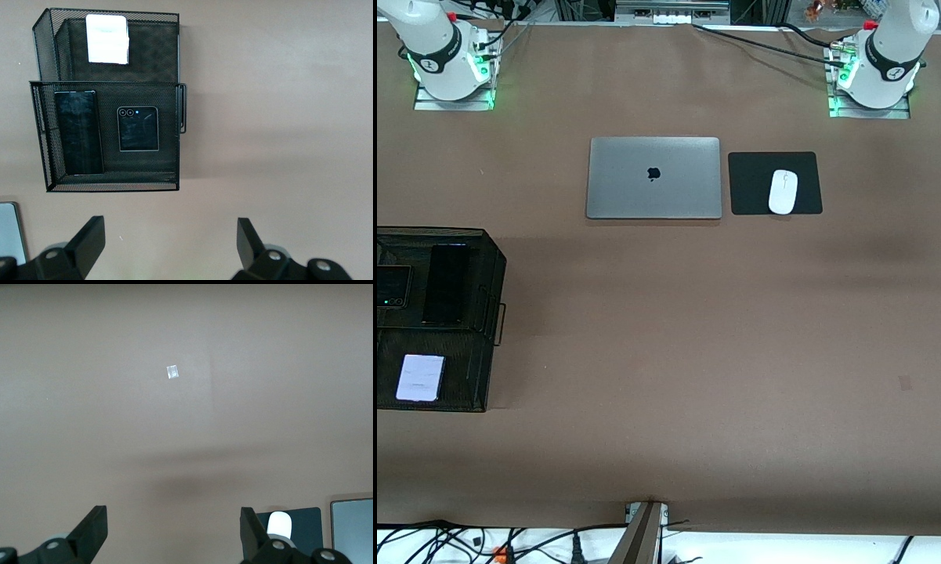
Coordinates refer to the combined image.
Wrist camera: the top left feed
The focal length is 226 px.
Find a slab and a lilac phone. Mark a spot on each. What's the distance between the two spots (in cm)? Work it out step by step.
Slab: at (78, 132), depth ≈ 40.3 cm
Lilac phone: at (107, 40), depth ≈ 42.3 cm
Gap in the image plane ≈ 18.1 cm
Depth gap = 42.3 − 40.3 = 2.0 cm
Distance = √(gap in the image plane² + depth gap²) = √(18.1² + 2.0²) = 18.2 cm
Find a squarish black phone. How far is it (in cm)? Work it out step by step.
Pixel: (138, 129)
Edges: (137, 107), (138, 150)
Size in the image = √((138 − 137)² + (150 − 107)²) = 43 px
Physical size ≈ 7.9 cm
Distance = focal length × physical size ÷ size in the image = 226 × 7.9 ÷ 43 = 41.5 cm
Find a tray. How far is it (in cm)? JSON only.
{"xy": [105, 83], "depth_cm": 39.0}
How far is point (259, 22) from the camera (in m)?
0.51
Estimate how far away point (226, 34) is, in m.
0.51
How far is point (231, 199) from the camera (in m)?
0.61
